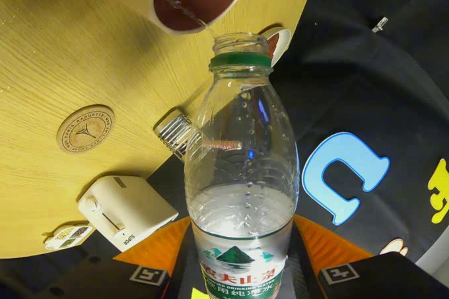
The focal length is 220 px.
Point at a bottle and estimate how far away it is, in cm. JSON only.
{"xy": [241, 171], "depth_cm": 9.4}
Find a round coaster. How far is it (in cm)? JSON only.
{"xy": [85, 128], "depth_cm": 27.3}
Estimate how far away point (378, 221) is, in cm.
61.5
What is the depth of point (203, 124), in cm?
10.2
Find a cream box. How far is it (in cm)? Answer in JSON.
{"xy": [126, 210], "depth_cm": 32.1}
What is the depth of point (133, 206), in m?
0.344
